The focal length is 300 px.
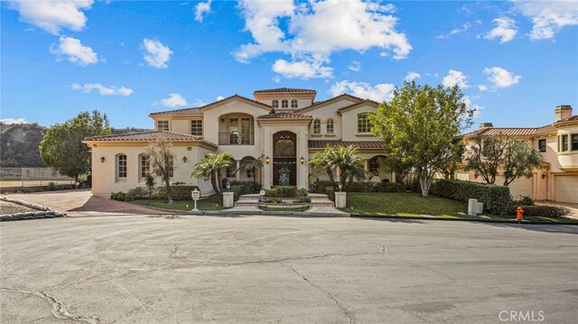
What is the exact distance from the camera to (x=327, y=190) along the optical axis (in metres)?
23.4

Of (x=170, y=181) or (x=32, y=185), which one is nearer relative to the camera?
(x=170, y=181)

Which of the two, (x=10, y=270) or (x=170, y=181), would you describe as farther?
(x=170, y=181)

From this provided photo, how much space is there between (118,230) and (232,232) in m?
4.60

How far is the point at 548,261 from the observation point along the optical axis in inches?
336

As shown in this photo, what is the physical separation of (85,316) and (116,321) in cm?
64

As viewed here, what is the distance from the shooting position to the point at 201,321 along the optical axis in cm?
465

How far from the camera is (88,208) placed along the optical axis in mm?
19172

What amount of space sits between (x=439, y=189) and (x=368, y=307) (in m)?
22.1

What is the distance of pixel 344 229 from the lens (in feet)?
42.6

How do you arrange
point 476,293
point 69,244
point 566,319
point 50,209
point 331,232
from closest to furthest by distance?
point 566,319, point 476,293, point 69,244, point 331,232, point 50,209

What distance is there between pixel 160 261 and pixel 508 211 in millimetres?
20994

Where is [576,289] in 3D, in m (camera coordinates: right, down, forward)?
(6.09, 2.69, 6.35)

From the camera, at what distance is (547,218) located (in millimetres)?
18234

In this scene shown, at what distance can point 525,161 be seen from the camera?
21.3 meters

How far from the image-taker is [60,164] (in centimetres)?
3512

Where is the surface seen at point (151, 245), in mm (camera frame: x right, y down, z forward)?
(-4412, 2662, 9609)

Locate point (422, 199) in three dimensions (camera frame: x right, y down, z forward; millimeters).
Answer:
(9784, 2720, 22031)

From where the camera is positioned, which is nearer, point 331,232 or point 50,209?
point 331,232

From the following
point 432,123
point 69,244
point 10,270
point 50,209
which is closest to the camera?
point 10,270

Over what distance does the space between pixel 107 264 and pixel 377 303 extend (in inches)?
256

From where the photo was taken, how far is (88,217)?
1633 cm

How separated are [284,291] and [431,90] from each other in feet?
72.0
